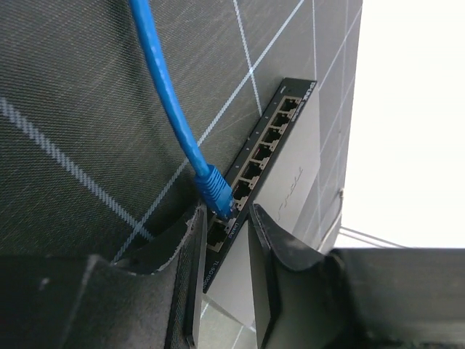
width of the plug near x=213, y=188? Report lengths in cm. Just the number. 1.4
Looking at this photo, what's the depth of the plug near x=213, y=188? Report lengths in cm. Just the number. 13.3
